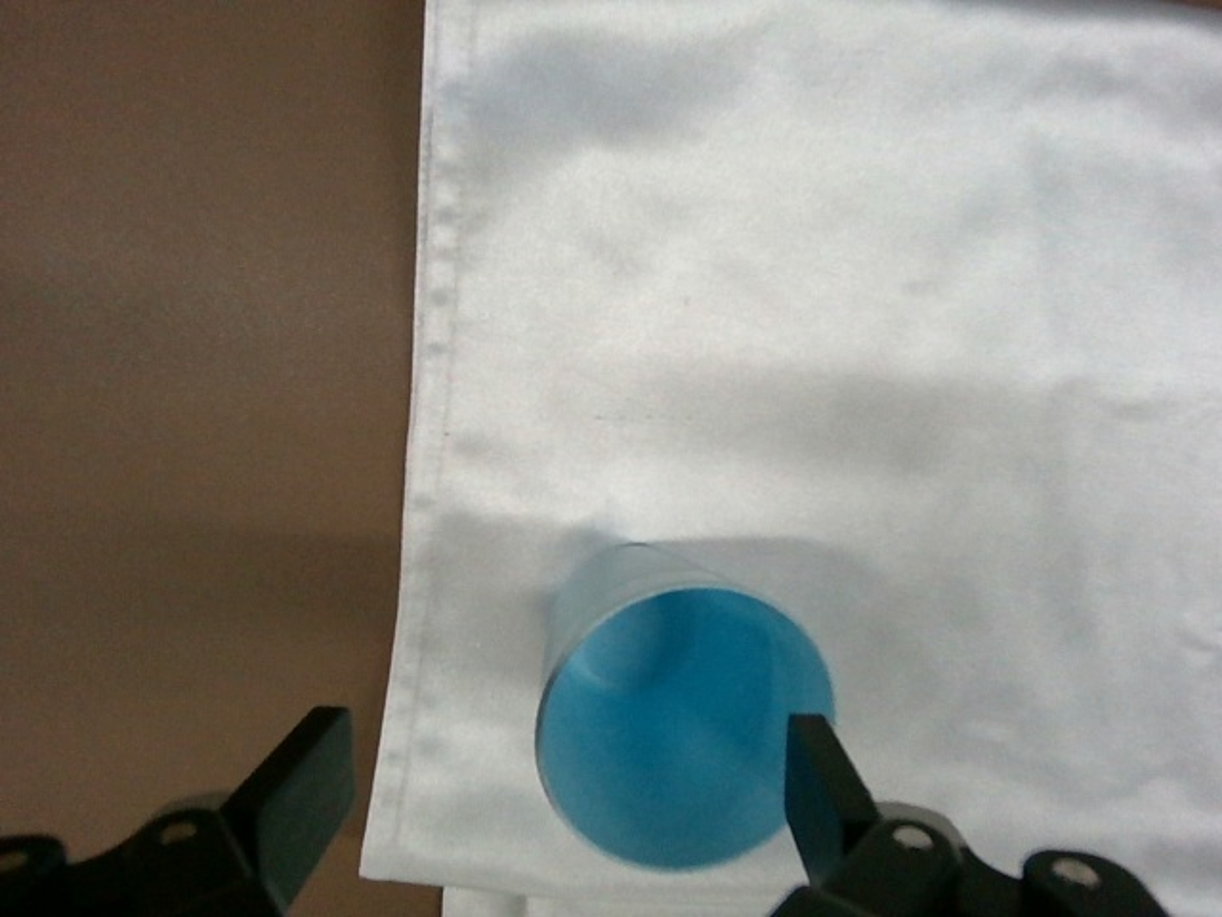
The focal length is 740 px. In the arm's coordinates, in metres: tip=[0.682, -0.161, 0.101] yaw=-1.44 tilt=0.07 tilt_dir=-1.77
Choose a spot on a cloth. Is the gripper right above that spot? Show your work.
Cloth: pixel (821, 297)
Spot straight below the gripper: (569, 640)
Gap right in the image ≈ 0.089 m
Gap up in the image ≈ 0.108 m
Image right, in the arm's axes = (cos(yaw), sin(yaw)) = (cos(-1.44), sin(-1.44)) = (0.130, -0.991)
Image up, in the arm's axes = (-sin(yaw), cos(yaw)) = (0.991, 0.130)
Move = gap right × image right + gap up × image up = 0.089 × (0.130, -0.991) + 0.108 × (0.991, 0.130) = (0.119, -0.074) m
New position = tip + move = (0.682, -0.161) + (0.119, -0.074) = (0.801, -0.235) m
Distance to move = √(0.119² + (-0.074)²) = 0.140 m
Lined up (within 0.02 m)? 0.140 ≥ 0.02, so no
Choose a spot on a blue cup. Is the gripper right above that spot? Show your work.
Blue cup: pixel (680, 677)
Spot straight below the gripper: (569, 640)
Gap right in the image ≈ 0.038 m
Gap up in the image ≈ -0.024 m
Image right, in the arm's axes = (cos(yaw), sin(yaw)) = (cos(-1.44), sin(-1.44)) = (0.130, -0.991)
Image up, in the arm's axes = (-sin(yaw), cos(yaw)) = (0.991, 0.130)
Move = gap right × image right + gap up × image up = 0.038 × (0.130, -0.991) + (-0.024) × (0.991, 0.130) = (-0.019, -0.041) m
New position = tip + move = (0.682, -0.161) + (-0.019, -0.041) = (0.663, -0.202) m
Distance to move = √((-0.019)² + (-0.041)²) = 0.045 m
Lined up (within 0.02 m)? 0.045 ≥ 0.02, so no
